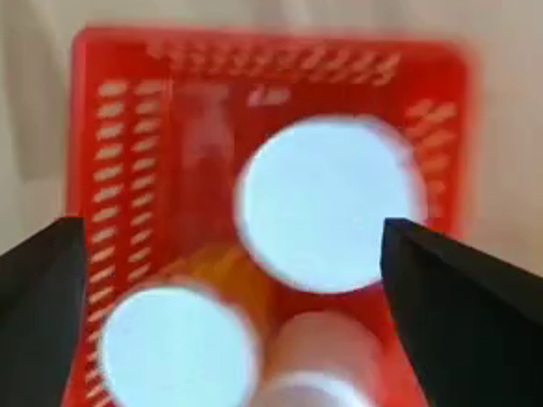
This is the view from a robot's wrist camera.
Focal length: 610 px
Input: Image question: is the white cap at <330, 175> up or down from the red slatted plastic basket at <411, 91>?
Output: Down
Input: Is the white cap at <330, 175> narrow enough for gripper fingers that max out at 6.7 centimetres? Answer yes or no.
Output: Yes
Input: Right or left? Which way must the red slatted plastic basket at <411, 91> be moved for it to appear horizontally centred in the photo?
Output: Left
